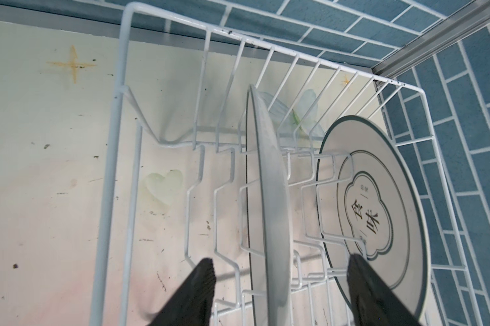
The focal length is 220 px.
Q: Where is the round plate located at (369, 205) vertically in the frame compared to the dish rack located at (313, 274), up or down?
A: up
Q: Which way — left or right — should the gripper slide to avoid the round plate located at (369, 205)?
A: left
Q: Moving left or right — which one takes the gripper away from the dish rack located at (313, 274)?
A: left
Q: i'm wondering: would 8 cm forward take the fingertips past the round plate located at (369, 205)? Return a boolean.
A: false
